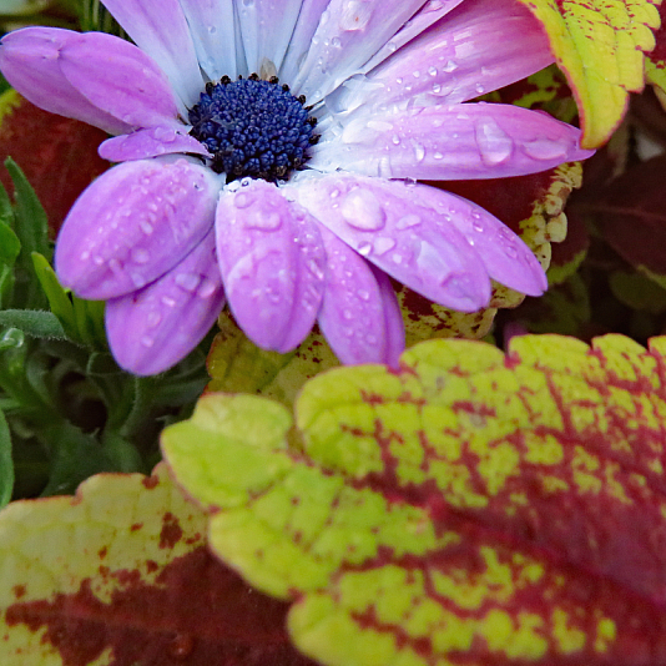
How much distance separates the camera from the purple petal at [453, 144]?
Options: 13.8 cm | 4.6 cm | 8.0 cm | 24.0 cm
13.8 cm
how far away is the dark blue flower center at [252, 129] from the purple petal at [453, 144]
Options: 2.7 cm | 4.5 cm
2.7 cm
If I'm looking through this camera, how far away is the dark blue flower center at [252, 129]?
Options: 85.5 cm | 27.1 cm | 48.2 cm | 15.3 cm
15.3 cm
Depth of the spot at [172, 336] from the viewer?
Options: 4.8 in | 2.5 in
4.8 in
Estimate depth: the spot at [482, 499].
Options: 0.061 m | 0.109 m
0.109 m
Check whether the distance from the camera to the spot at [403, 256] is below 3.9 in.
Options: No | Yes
No
